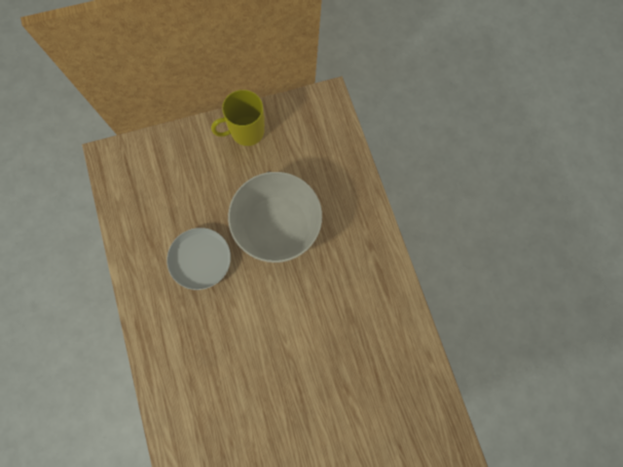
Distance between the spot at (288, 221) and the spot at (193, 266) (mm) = 224 mm
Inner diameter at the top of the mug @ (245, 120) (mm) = 80 mm
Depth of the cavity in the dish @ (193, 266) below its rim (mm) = 21 mm
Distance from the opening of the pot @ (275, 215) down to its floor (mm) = 83 mm
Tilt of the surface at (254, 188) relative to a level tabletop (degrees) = 75°
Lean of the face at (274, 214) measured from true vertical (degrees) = 90°
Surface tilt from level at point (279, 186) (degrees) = 71°
